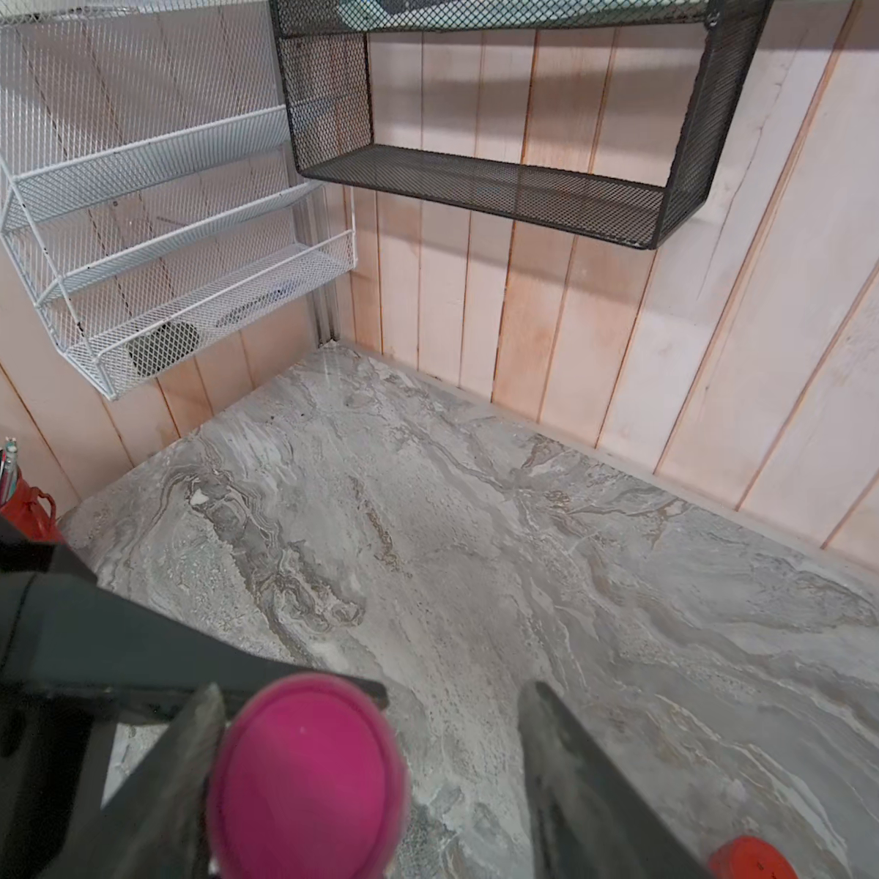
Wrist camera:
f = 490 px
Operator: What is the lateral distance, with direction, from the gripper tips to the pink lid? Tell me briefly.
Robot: 1.3 cm to the left, approximately.
